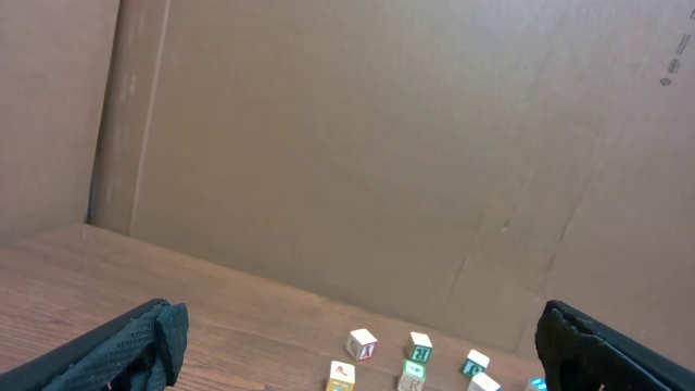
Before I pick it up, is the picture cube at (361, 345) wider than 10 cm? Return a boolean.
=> false
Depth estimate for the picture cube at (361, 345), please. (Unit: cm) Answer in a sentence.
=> The picture cube at (361, 345) appears at a camera distance of 50.5 cm.
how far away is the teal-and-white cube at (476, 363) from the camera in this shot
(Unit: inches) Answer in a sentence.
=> The depth of the teal-and-white cube at (476, 363) is 21.0 in.
